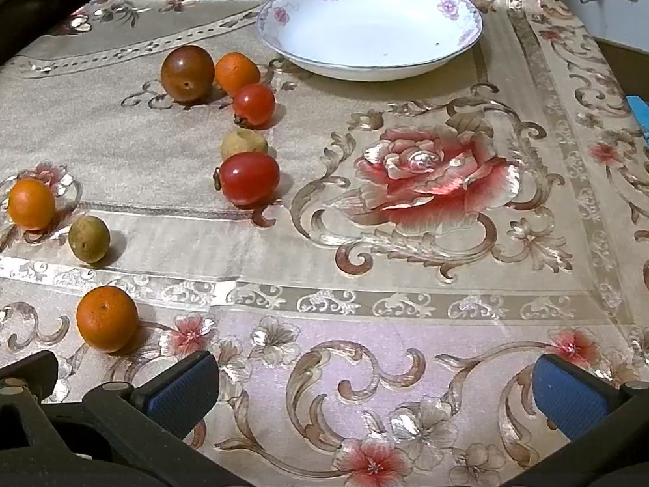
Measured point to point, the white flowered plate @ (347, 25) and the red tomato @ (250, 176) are 21.4 centimeters apart.
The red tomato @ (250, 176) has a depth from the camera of 25.3 centimeters.
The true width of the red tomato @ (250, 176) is 3.3 centimeters.
